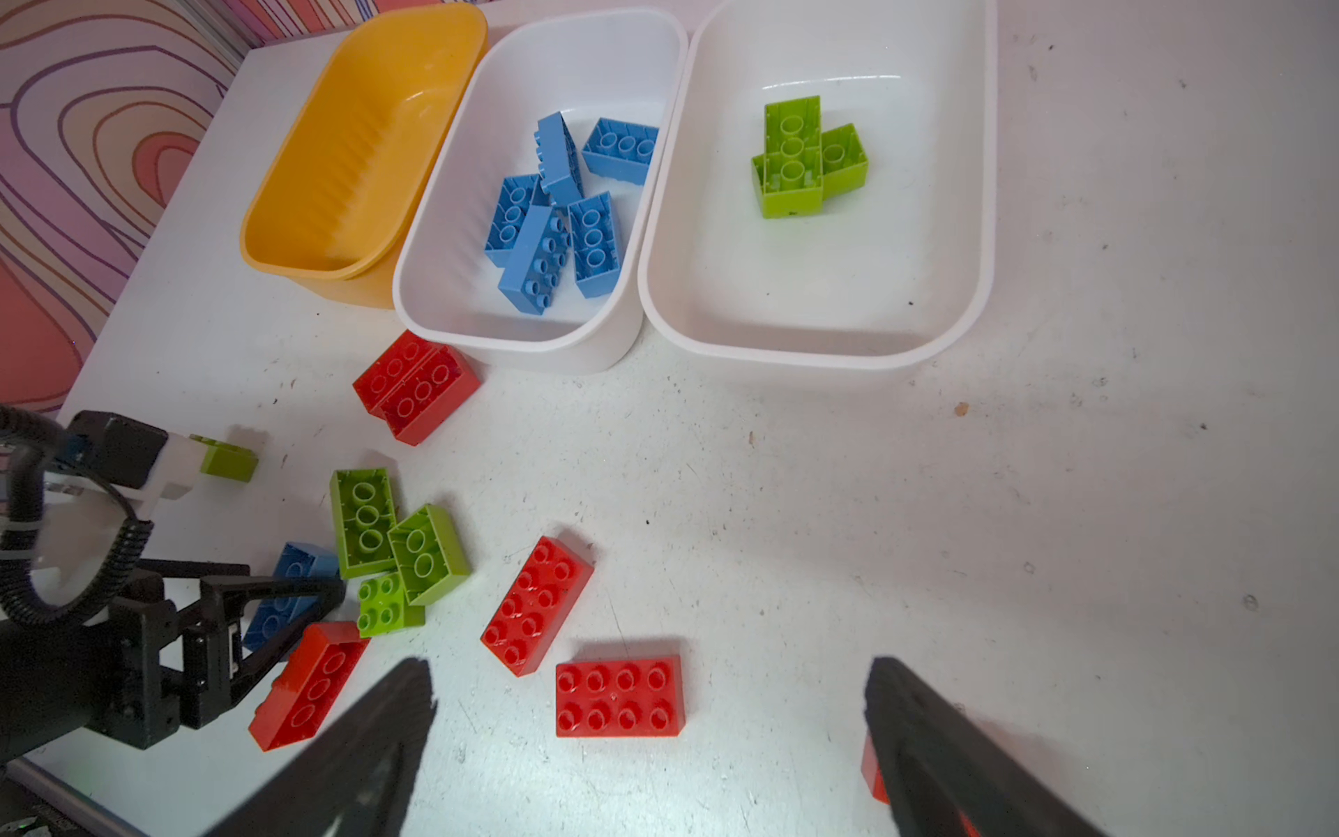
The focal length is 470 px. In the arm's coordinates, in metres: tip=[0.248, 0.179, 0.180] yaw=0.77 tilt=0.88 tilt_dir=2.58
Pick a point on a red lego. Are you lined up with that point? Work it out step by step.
Red lego: pixel (555, 573)
Where the gripper would land if it went straight down: (731, 638)
Offset right in the picture: about -0.092 m
Offset up in the picture: about 0.032 m
Picture right, in the arm's axes = (cos(yaw), sin(yaw)) = (cos(0.77), sin(0.77)) = (0.718, 0.696)
Picture up, in the arm's axes = (-sin(yaw), cos(yaw)) = (-0.696, 0.718)
Move = offset right * picture right + offset up * picture up = -0.092 * (0.718, 0.696) + 0.032 * (-0.696, 0.718) = (-0.088, -0.041) m
Target = tip + move = (0.248, 0.179) + (-0.088, -0.041) = (0.160, 0.138) m
Distance to move = sqrt((-0.088)^2 + (-0.041)^2) = 0.097 m
Lined up (within 0.02 m)? 0.097 >= 0.02, so no
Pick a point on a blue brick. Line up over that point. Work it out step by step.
Blue brick: pixel (597, 254)
Where the gripper would land if it went straight down: (731, 638)
Offset right in the picture: about -0.068 m
Offset up in the picture: about 0.222 m
Picture right, in the arm's axes = (cos(yaw), sin(yaw)) = (cos(0.77), sin(0.77)) = (0.718, 0.696)
Picture up, in the arm's axes = (-sin(yaw), cos(yaw)) = (-0.696, 0.718)
Move = offset right * picture right + offset up * picture up = -0.068 * (0.718, 0.696) + 0.222 * (-0.696, 0.718) = (-0.203, 0.112) m
Target = tip + move = (0.248, 0.179) + (-0.203, 0.112) = (0.045, 0.291) m
Distance to move = sqrt((-0.203)^2 + 0.112^2) = 0.232 m
Lined up to begin with (within 0.02 m)? 0.232 >= 0.02, so no
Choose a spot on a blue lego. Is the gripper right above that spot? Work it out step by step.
Blue lego: pixel (621, 146)
Where the gripper would land if it went straight down: (731, 638)
Offset right in the picture: about -0.051 m
Offset up in the picture: about 0.305 m
Picture right, in the arm's axes = (cos(yaw), sin(yaw)) = (cos(0.77), sin(0.77)) = (0.718, 0.696)
Picture up, in the arm's axes = (-sin(yaw), cos(yaw)) = (-0.696, 0.718)
Move = offset right * picture right + offset up * picture up = -0.051 * (0.718, 0.696) + 0.305 * (-0.696, 0.718) = (-0.249, 0.183) m
Target = tip + move = (0.248, 0.179) + (-0.249, 0.183) = (-0.001, 0.362) m
Distance to move = sqrt((-0.249)^2 + 0.183^2) = 0.309 m
Lined up (within 0.02 m)? 0.309 >= 0.02, so no
